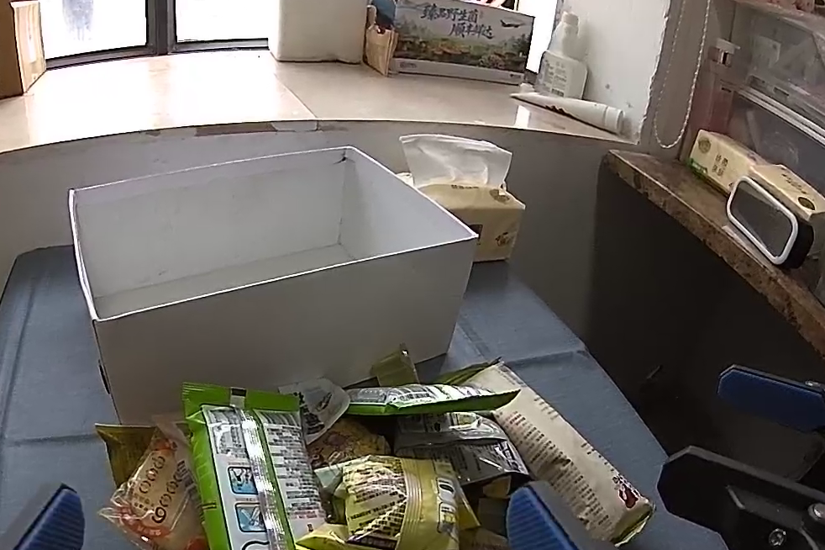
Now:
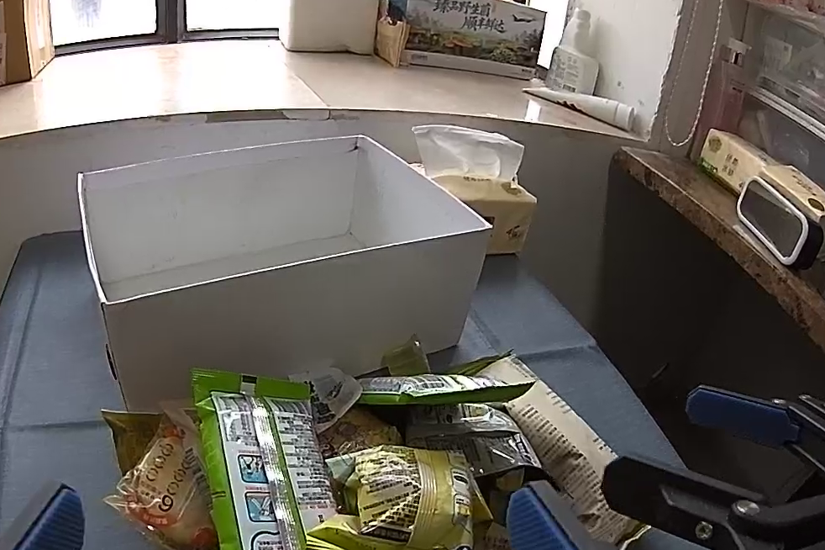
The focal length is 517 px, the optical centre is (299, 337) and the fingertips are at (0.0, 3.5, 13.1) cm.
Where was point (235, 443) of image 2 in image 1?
[225, 456]
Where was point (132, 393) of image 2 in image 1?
[124, 407]
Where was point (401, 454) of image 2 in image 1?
[387, 464]
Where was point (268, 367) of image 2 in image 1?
[257, 379]
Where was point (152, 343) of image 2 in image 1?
[144, 358]
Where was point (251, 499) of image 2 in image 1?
[241, 509]
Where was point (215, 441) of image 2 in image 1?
[206, 454]
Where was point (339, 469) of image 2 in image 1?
[328, 479]
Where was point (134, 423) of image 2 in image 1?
[127, 436]
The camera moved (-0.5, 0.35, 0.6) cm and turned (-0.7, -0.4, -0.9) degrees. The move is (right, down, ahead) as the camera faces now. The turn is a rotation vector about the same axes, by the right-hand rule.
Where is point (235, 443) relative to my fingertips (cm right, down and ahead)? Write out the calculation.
Match in image 1: (225, 456)
Lens distortion: small
With the camera's turn undone = (225, 456) rotated by (0.7, 0.4, 0.9) degrees = (227, 448)
Shift in x = 227 − 235 = -8 px, too small to triangulate
Depth by eye ≈ 26.8 cm
Right of the camera = (x − centre x) × depth ÷ focal length = (235 − 299) × 26.8 ÷ 517 = -3.3 cm
Down from the camera = (y − centre y) × depth ÷ focal length = (443 − 337) × 26.8 ÷ 517 = 5.5 cm
From the fingertips = (right, down, depth) − fingertips = (-3.3, 5.5, 26.8) − (0.0, 3.5, 13.1) = (-3.3, 2.0, 13.7) cm
Would the fingertips close on that exact spot? no
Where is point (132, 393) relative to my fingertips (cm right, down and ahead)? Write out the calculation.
Match in image 1: (124, 407)
Lens distortion: small
With the camera's turn undone = (124, 407) rotated by (0.7, 0.4, 0.9) degrees = (127, 398)
Shift in x = 127 − 132 = -5 px, too small to triangulate
Depth by eye ≈ 31.9 cm
Right of the camera ≈ -10.8 cm
Down from the camera ≈ 3.7 cm
From the fingertips = (right, down, depth) − fingertips = (-10.8, 3.7, 31.9) − (0.0, 3.5, 13.1) = (-10.8, 0.2, 18.8) cm
Would the fingertips close on that exact spot? no
